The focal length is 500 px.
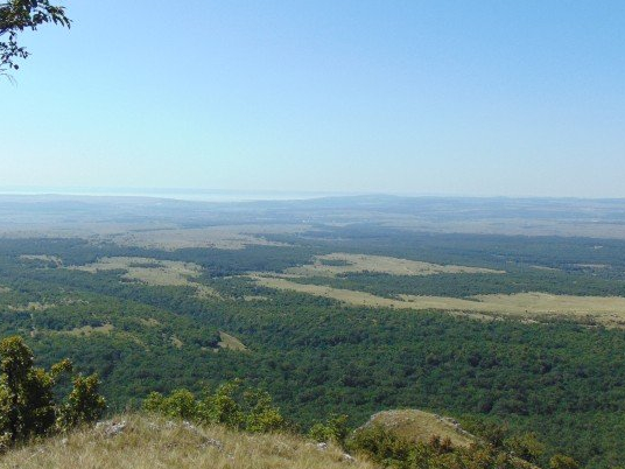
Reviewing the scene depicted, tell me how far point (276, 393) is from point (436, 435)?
39.0 m

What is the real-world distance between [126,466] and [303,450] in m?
6.23

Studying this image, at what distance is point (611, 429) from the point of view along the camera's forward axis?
72.9 meters

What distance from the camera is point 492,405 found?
82698 millimetres

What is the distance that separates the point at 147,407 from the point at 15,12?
30.2 m

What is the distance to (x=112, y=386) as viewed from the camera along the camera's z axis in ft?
220

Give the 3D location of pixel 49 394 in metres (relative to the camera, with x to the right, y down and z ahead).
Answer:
(-11.69, 7.12, 20.65)

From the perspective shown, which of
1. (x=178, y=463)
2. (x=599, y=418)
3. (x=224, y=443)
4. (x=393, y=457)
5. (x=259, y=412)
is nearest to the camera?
(x=178, y=463)

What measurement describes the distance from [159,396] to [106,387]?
3746cm

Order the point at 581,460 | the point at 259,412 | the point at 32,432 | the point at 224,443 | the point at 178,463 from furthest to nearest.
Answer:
the point at 581,460 → the point at 259,412 → the point at 32,432 → the point at 224,443 → the point at 178,463

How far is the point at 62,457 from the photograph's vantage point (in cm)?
1168

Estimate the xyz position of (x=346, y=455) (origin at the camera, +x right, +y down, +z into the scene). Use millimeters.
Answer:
(1107, 7549, 16947)

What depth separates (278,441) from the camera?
52.7 feet

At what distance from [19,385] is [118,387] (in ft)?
170

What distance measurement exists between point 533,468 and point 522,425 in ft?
129

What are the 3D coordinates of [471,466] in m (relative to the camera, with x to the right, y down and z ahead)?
(8.58, 12.72, 28.02)

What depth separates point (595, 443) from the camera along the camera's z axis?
68.2 m

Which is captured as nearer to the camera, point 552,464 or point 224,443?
point 224,443

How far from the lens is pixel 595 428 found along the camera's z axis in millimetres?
74329

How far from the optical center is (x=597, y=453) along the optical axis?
65.5 meters

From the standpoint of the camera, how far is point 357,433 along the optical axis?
41436 millimetres

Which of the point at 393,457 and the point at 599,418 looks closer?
the point at 393,457

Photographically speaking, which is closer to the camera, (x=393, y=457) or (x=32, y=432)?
(x=32, y=432)
